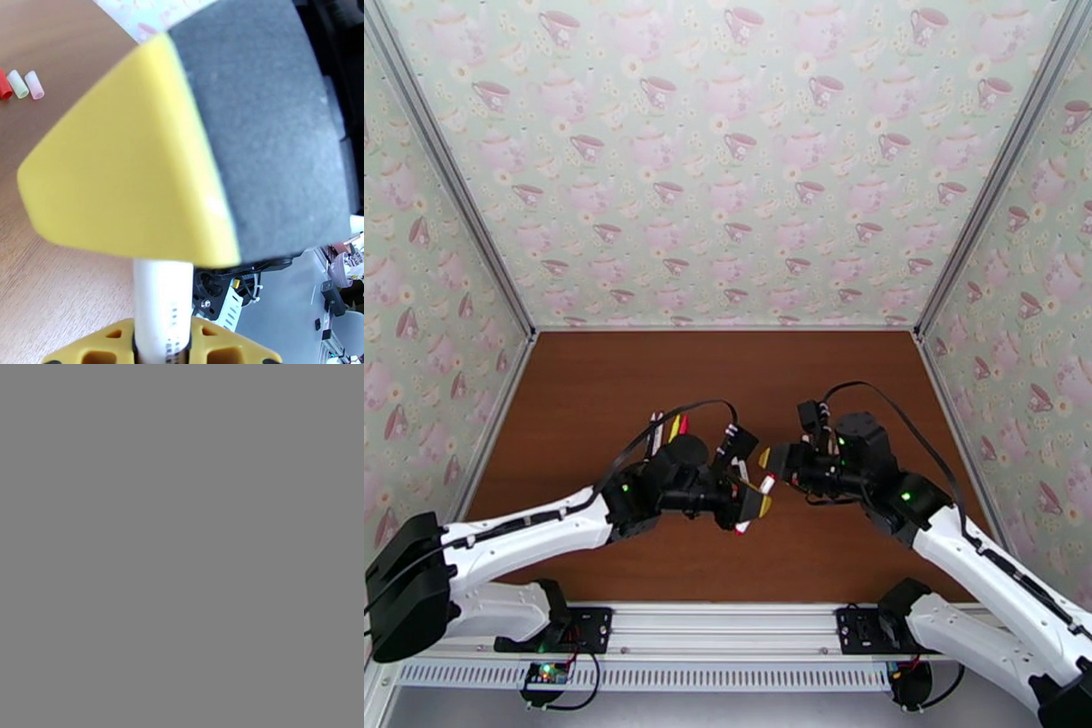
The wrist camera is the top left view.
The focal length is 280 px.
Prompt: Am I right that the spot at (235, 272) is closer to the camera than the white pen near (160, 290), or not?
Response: no

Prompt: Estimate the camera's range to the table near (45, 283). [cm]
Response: Roughly 22.4 cm from the viewpoint.

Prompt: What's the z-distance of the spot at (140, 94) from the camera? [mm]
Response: Roughly 36 mm from the viewpoint.

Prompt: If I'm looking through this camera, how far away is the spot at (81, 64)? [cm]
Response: 37.5 cm from the camera.

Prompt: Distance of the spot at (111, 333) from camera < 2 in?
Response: no

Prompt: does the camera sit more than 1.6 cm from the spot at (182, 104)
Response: yes

